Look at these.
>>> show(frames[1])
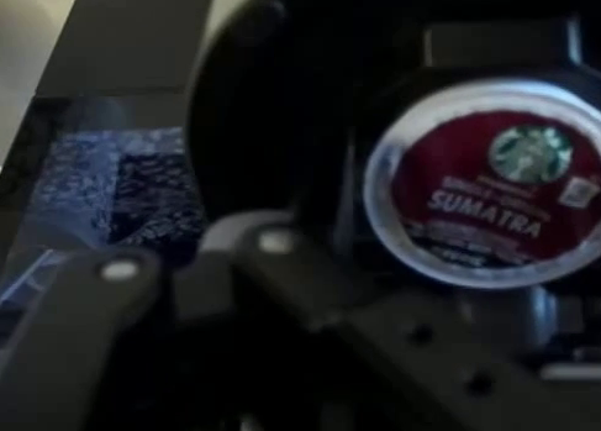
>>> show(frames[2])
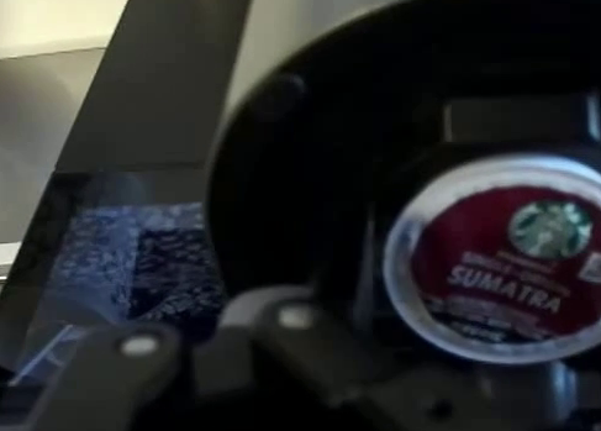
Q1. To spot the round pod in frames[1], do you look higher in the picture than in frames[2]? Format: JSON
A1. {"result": "yes"}

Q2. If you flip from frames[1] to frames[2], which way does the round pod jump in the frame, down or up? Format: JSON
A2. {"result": "down"}

